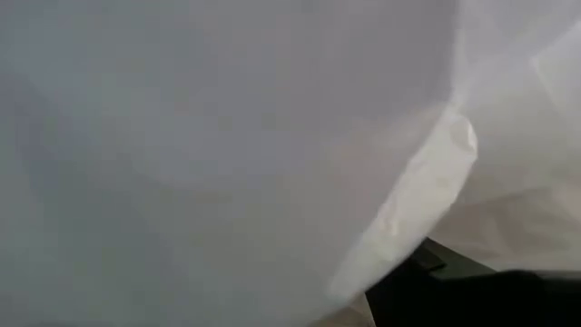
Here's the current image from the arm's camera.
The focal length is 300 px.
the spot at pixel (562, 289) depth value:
35mm
